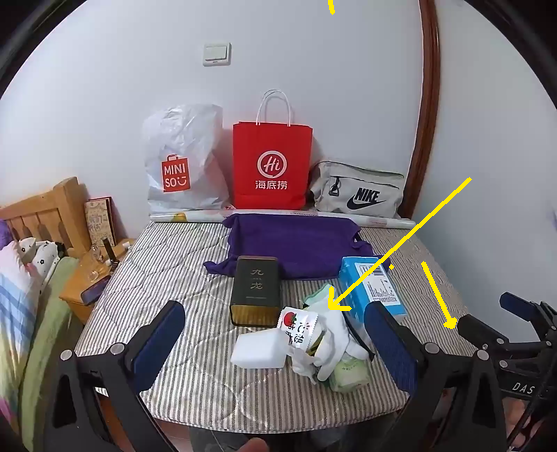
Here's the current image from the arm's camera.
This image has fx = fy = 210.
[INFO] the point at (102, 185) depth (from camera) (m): 0.659
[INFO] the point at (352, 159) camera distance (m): 0.724
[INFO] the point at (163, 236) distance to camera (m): 0.541
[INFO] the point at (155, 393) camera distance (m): 0.222
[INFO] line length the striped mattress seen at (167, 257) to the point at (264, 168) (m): 0.368
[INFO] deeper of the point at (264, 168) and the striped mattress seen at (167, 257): point at (264, 168)
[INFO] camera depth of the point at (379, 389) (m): 0.252
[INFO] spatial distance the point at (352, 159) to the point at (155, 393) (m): 0.874
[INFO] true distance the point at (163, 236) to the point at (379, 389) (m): 0.615
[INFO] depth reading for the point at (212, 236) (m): 0.557
